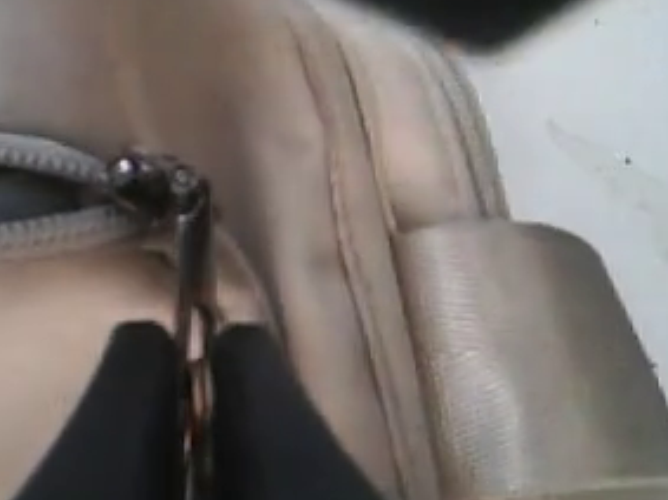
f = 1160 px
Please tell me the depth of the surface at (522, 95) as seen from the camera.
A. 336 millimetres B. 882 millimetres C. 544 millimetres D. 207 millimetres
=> A. 336 millimetres
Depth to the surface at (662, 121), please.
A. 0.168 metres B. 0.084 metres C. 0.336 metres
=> C. 0.336 metres
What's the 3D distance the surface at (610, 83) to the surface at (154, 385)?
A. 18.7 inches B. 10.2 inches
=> B. 10.2 inches
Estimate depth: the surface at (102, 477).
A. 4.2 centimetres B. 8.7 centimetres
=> B. 8.7 centimetres
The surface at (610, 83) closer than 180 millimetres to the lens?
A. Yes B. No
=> B. No
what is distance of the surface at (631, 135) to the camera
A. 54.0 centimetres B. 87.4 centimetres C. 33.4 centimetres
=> C. 33.4 centimetres
